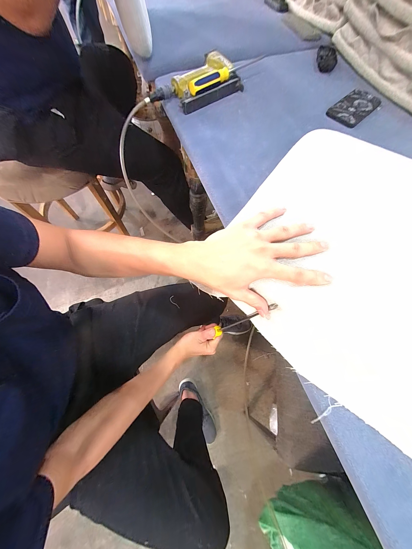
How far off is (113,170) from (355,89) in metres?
0.782

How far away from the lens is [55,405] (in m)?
0.332

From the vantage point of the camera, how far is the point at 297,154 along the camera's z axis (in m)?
0.373

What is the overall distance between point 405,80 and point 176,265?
75.3 centimetres

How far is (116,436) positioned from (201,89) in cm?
77.5

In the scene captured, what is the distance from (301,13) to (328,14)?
125 mm

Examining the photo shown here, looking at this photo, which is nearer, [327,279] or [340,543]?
[327,279]

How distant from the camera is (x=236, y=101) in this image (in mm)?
492

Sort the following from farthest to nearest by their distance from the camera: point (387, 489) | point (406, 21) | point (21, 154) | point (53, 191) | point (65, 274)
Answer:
point (65, 274), point (53, 191), point (21, 154), point (406, 21), point (387, 489)

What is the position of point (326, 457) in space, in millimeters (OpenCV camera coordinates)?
(298, 451, 466)

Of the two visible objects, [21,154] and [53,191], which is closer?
[21,154]

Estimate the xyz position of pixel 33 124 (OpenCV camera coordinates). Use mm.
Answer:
(-488, -423, 534)

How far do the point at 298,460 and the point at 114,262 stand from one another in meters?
0.648

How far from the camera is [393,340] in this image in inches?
12.26

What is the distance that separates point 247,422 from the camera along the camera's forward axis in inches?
34.29

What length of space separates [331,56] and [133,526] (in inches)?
50.29

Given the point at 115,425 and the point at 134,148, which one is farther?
the point at 134,148

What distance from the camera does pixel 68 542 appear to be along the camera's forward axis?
2.276ft

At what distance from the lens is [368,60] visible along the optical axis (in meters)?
0.526

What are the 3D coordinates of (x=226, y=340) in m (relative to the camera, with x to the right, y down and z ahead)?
(0.109, 0.345, 0.990)

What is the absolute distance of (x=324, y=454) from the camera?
46.7 cm

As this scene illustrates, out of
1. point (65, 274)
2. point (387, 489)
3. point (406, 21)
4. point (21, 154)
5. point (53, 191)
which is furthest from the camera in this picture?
point (65, 274)

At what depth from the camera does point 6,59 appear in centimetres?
43.1
